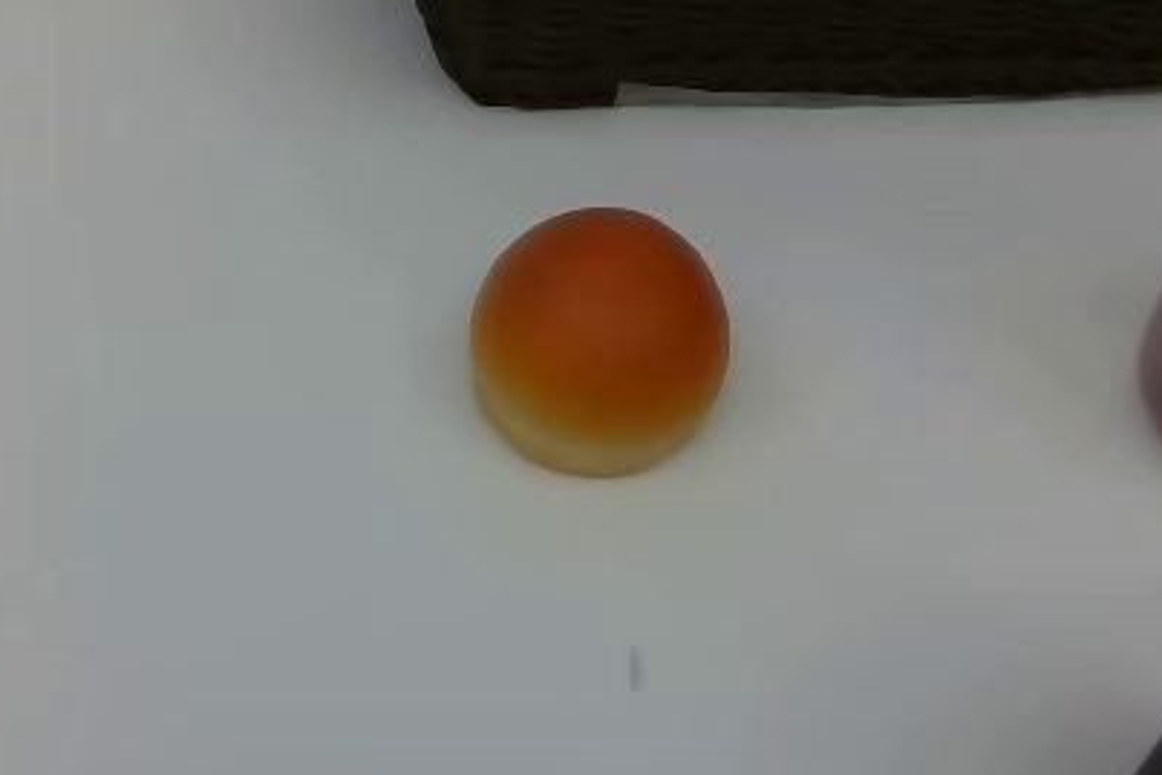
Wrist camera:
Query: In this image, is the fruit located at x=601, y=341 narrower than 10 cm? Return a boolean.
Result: true
